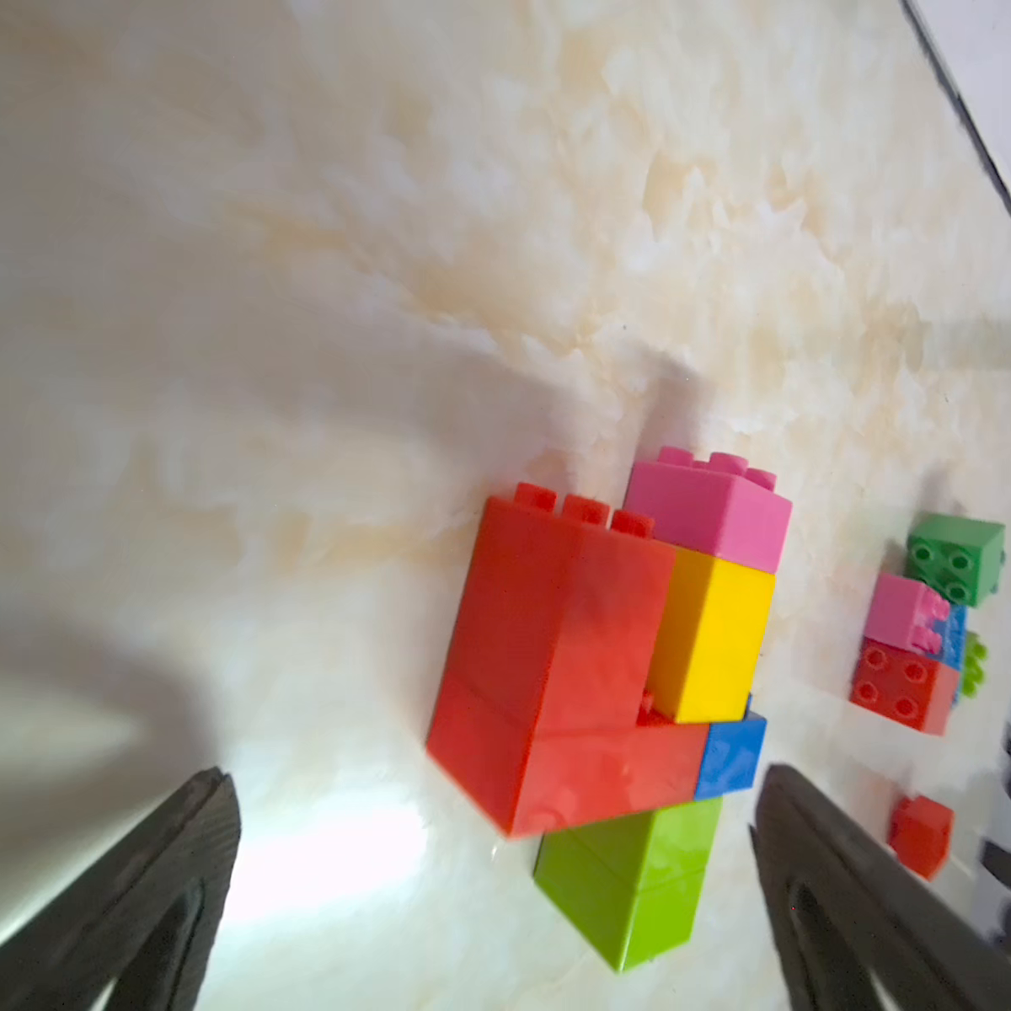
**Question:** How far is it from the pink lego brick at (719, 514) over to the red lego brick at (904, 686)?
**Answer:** Somewhere around 21.2 cm.

